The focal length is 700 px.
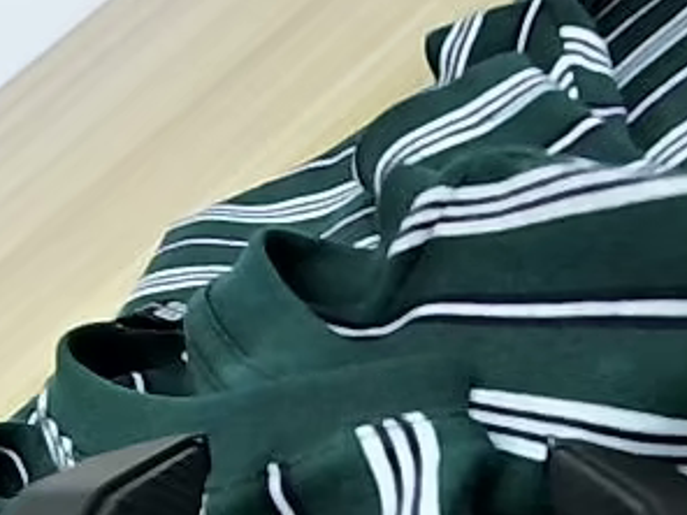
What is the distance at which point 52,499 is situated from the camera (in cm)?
7.0

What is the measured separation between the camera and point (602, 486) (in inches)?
3.00

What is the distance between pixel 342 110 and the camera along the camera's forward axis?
0.886 feet

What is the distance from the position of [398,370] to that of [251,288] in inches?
2.08

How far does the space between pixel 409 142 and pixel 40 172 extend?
279 millimetres

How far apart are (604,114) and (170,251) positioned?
135 millimetres

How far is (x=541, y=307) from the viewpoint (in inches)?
4.66

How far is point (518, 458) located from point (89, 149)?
33.3 centimetres

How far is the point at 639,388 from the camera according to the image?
0.332 ft

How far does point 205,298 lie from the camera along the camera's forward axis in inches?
6.98

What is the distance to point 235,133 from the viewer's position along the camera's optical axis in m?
0.31

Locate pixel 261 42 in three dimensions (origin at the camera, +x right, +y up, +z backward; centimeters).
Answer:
(-4.0, 10.3, -37.1)

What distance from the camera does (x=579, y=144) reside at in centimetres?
16.2

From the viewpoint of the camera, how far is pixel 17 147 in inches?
17.42

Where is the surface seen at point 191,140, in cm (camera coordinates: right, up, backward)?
(-6.7, 5.0, -32.7)

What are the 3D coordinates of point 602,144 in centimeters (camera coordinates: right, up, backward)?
(5.7, 2.4, -16.0)
